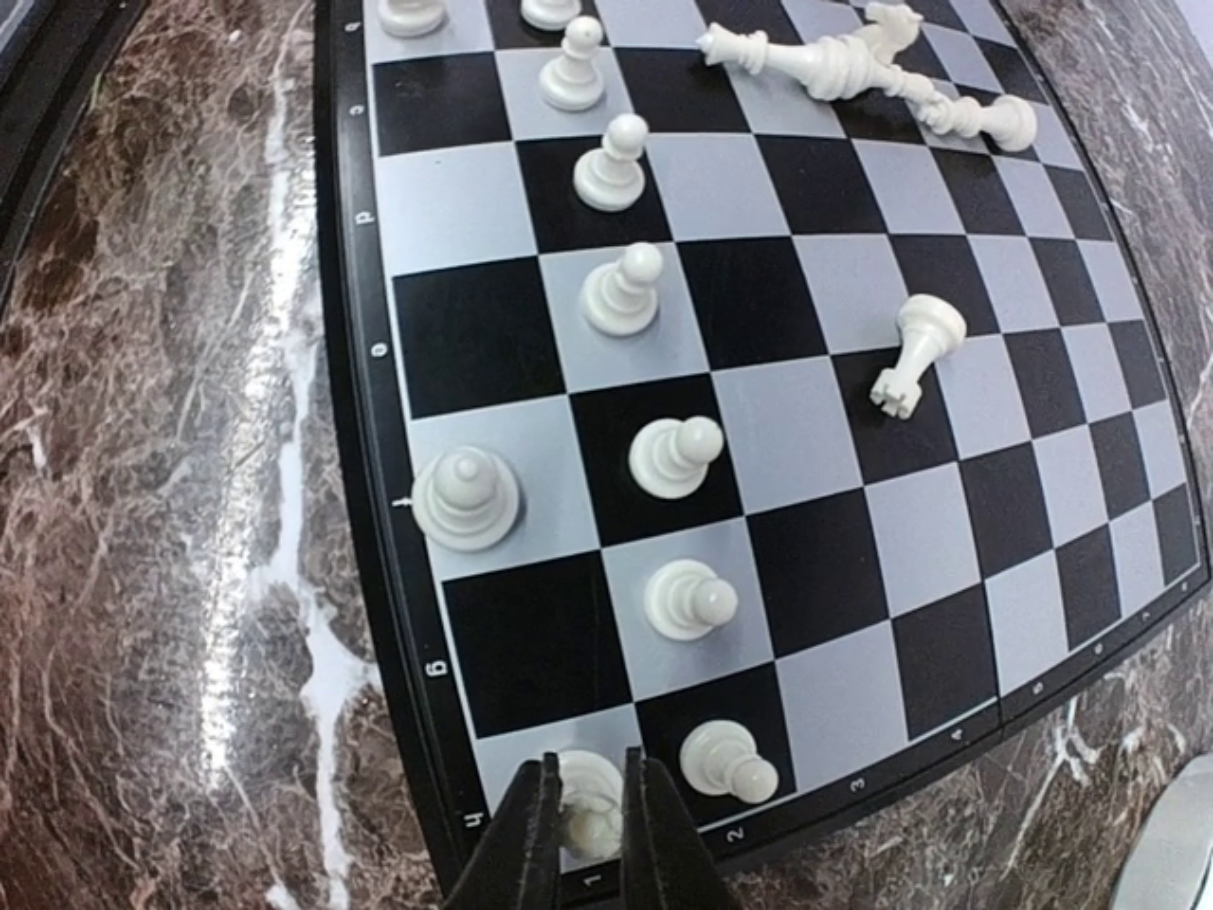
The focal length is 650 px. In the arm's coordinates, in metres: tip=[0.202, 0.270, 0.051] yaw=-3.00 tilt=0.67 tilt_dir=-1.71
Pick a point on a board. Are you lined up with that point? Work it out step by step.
Board: pixel (937, 569)
Where the gripper would land if lowered vertically: (591, 786)
Error right in the picture ≈ 0.091 m
Error up in the picture ≈ 0.034 m
Picture right, in the arm's axes = (cos(yaw), sin(yaw)) = (cos(-3.00), sin(-3.00)) = (-0.990, -0.141)
Picture up, in the arm's axes = (-sin(yaw), cos(yaw)) = (0.141, -0.990)
Move = error right * picture right + error up * picture up = 0.091 * (-0.990, -0.141) + 0.034 * (0.141, -0.990) = (-0.085, -0.046) m
Target = tip + move = (0.202, 0.270) + (-0.085, -0.046) = (0.117, 0.224) m
Distance to move = sqrt((-0.085)^2 + (-0.046)^2) = 0.097 m
Lined up (within 0.02 m)? 0.097 >= 0.02, so no
